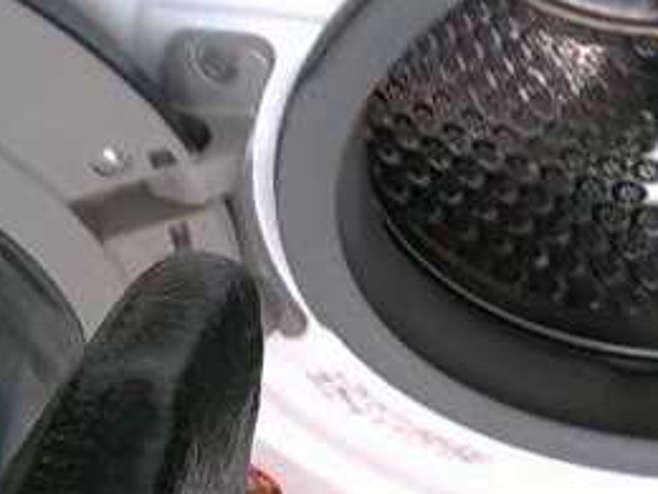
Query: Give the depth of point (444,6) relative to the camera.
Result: That's 0.315 m.
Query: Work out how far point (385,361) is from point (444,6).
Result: It's about 0.203 m.
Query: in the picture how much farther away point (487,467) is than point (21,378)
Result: Approximately 0.169 m.
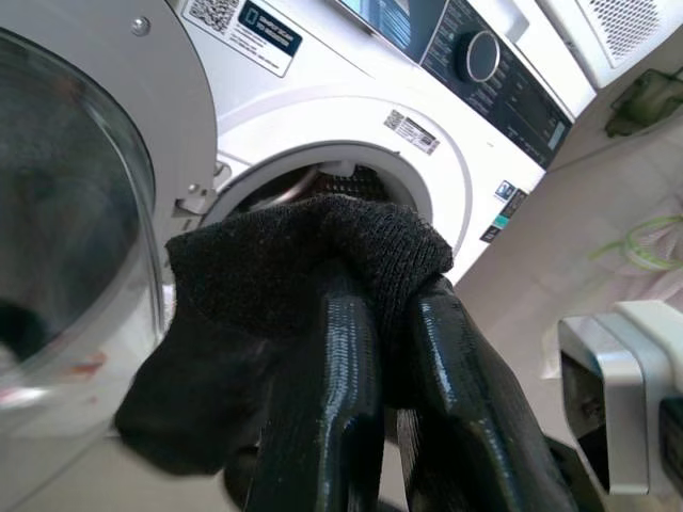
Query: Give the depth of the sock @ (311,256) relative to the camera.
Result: That's 0.102 m.
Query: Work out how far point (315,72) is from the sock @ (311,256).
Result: It's about 0.349 m.
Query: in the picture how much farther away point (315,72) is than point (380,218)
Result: Approximately 0.318 m.
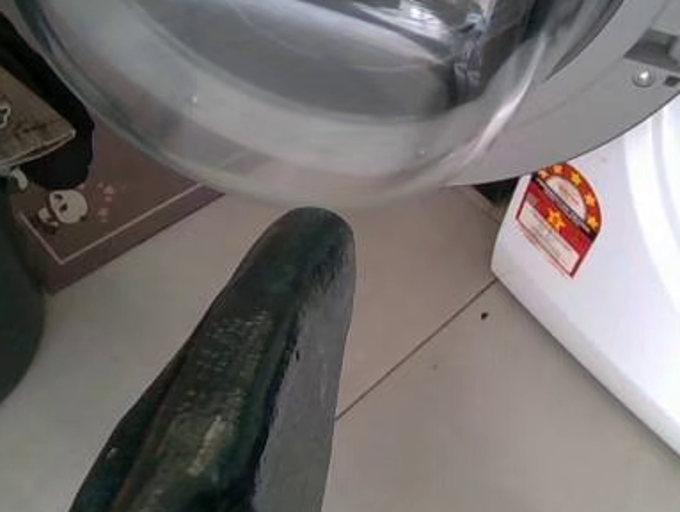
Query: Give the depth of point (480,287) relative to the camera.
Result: That's 0.738 m.
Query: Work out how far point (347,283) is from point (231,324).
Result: It's about 0.027 m.
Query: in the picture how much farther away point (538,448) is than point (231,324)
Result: Approximately 0.574 m.
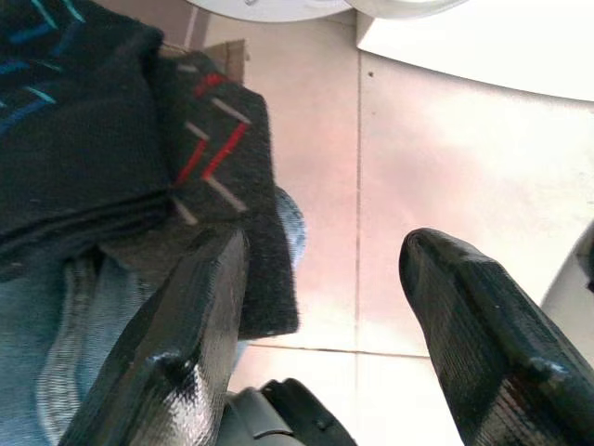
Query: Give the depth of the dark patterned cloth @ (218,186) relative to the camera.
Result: That's 0.125 m.
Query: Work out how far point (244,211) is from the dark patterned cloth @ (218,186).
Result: It's about 0.014 m.
